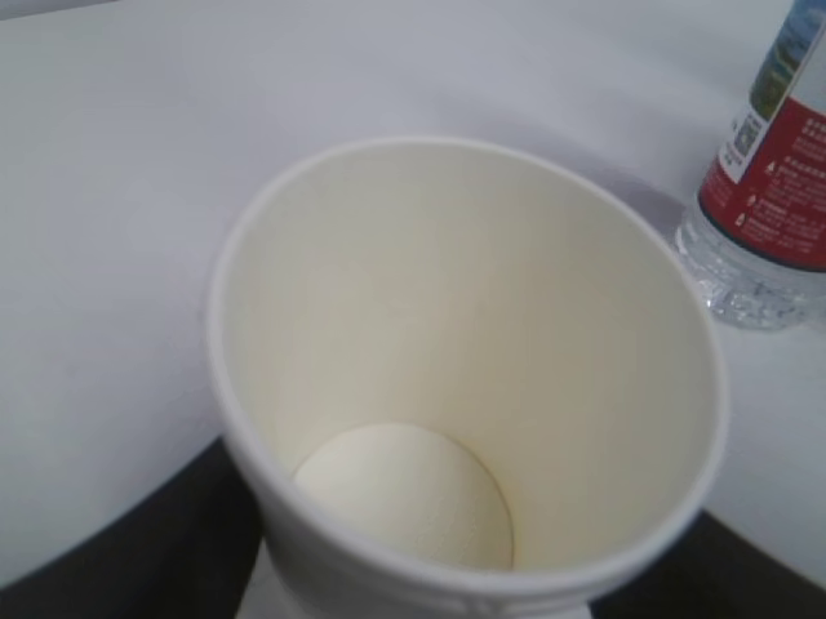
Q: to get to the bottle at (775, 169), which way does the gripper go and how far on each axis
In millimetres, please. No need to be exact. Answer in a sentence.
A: Expressed in the hand's own frame, the displacement to the bottle at (775, 169) is 115 mm right, 34 mm up and 108 mm forward.
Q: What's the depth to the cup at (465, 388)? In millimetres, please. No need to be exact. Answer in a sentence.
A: From the look of it, the cup at (465, 388) is 148 mm from the camera.
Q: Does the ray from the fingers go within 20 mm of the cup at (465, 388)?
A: Yes.
